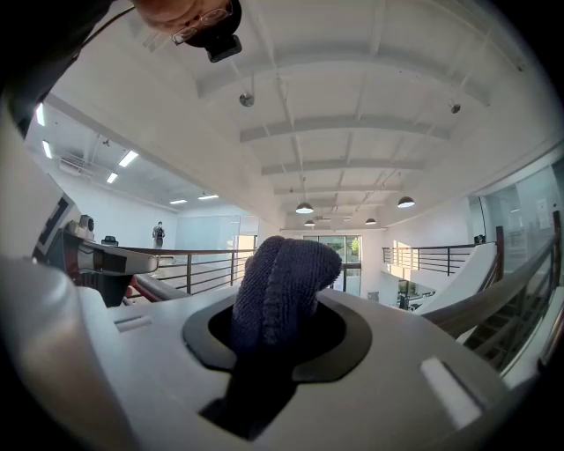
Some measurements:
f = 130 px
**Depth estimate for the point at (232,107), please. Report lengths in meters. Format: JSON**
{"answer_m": 2.00}

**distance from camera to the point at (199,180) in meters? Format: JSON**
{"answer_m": 1.95}

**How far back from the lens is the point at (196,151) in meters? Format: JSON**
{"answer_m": 1.81}

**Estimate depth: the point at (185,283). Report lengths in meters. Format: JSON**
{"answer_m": 1.72}

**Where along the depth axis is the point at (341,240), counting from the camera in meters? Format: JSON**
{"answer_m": 6.64}

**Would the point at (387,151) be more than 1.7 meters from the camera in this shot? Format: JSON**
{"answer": true}

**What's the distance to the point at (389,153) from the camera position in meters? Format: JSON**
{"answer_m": 2.91}

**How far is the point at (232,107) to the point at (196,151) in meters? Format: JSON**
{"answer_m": 1.16}

